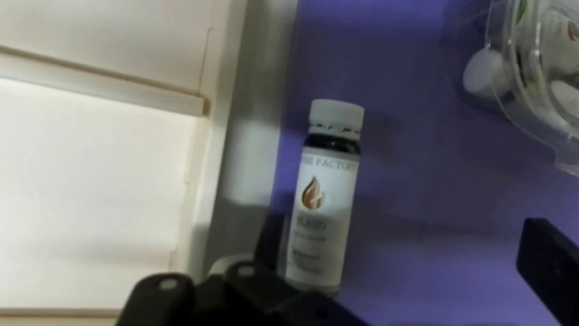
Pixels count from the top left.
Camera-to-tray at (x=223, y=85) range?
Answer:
approximately 0.166 m
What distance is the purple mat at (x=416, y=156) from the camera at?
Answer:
approximately 0.210 m
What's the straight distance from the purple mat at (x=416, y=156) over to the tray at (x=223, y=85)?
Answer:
approximately 0.100 m
